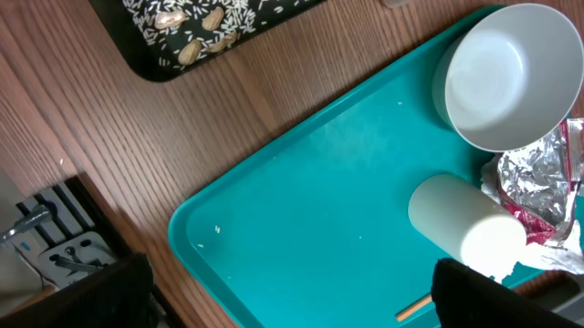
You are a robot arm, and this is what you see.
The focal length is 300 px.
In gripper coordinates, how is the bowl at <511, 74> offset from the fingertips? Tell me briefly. You'd move 21.3 cm right, 2.5 cm up and 22.6 cm forward.
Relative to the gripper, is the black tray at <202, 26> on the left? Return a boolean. True
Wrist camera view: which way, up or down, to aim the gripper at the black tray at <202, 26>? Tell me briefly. Looks like up.
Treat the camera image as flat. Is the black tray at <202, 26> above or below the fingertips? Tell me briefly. In the camera image, the black tray at <202, 26> is above the fingertips.
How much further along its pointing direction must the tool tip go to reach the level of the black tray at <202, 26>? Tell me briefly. It's 21.7 cm.
